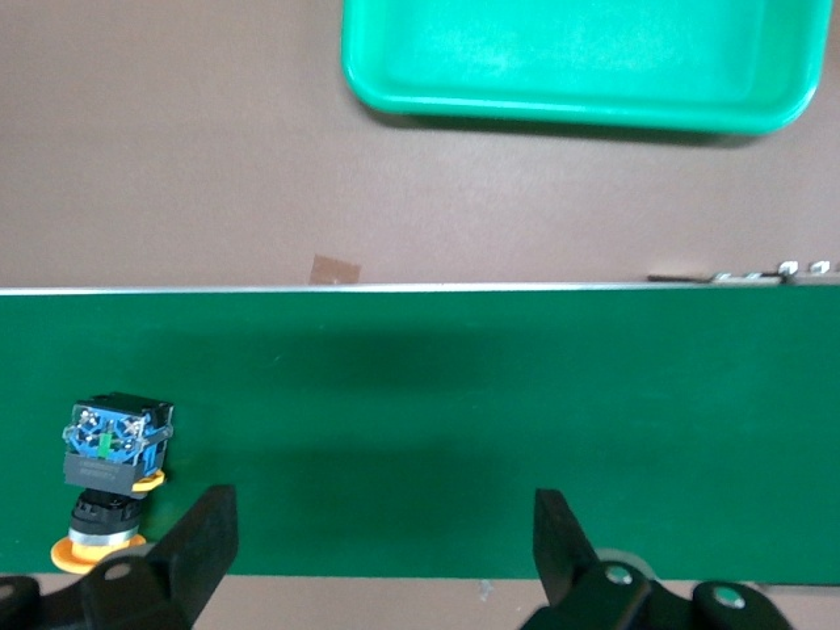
(1) Say how far the tool tip is from the green tray at <730, 66>. Use a full sentence.
Solution: From the fingertips, the distance to the green tray at <730, 66> comes to 301 mm.
